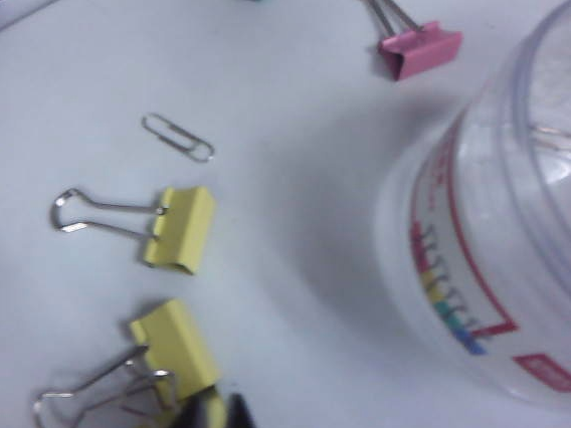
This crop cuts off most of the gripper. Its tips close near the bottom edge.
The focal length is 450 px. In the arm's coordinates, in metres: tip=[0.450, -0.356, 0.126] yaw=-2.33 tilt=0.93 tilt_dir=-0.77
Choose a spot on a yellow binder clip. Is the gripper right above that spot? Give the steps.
Yellow binder clip: at (185, 211)
Spot straight below the gripper: (227, 414)
Offset right in the picture ~ -0.015 m
Offset up in the picture ~ 0.057 m
Picture right, in the arm's axes = (cos(yaw), sin(yaw)) = (cos(-2.33), sin(-2.33)) = (-0.688, -0.725)
Picture up, in the arm's axes = (-sin(yaw), cos(yaw)) = (0.725, -0.688)
Move = offset right * picture right + offset up * picture up = -0.015 * (-0.688, -0.725) + 0.057 * (0.725, -0.688) = (0.052, -0.028) m
New position = tip + move = (0.450, -0.356) + (0.052, -0.028) = (0.502, -0.384) m
Length of the move = sqrt(0.052**2 + (-0.028)**2) = 0.059 m
Lined up (within 0.02 m)? 0.059 >= 0.02, so no
